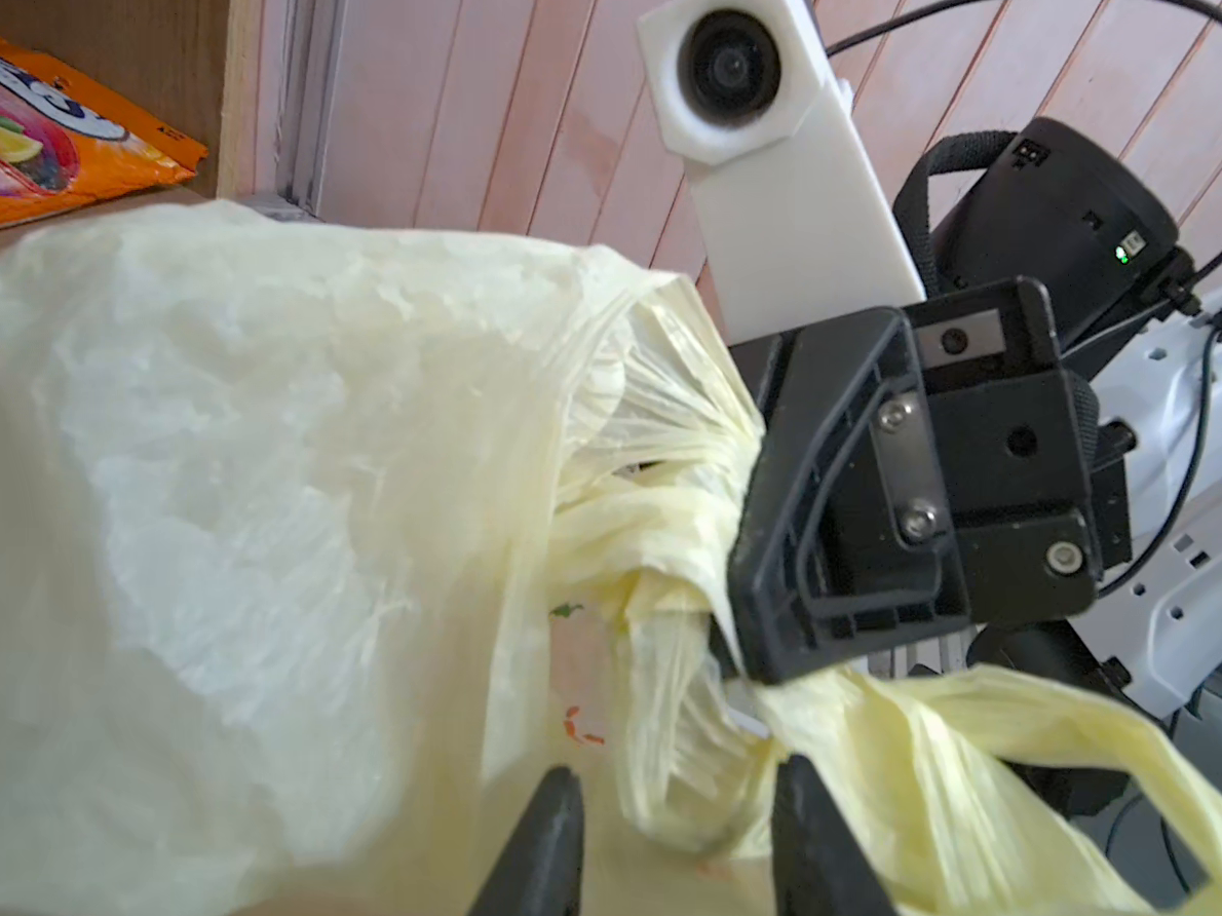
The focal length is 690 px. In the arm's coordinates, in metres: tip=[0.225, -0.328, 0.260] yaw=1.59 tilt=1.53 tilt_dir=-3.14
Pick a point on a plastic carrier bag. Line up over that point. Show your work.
Plastic carrier bag: pixel (173, 691)
Spot straight below the gripper: (669, 801)
Offset right in the image ≈ -0.063 m
Offset up in the image ≈ 0.000 m
Image right, in the arm's axes = (cos(yaw), sin(yaw)) = (cos(1.59), sin(1.59)) = (-0.019, 1.000)
Image up, in the arm's axes = (-sin(yaw), cos(yaw)) = (-1.000, -0.019)
Move = offset right · image right + offset up · image up = -0.063 · (-0.019, 1.000) + 0.000 · (-1.000, -0.019) = (0.001, -0.063) m
Target = tip + move = (0.225, -0.328) + (0.001, -0.063) = (0.226, -0.391) m
Length of the move = √(0.001² + (-0.063)²) = 0.063 m
Lined up before the move (within 0.02 m)? 0.063 ≥ 0.02, so no
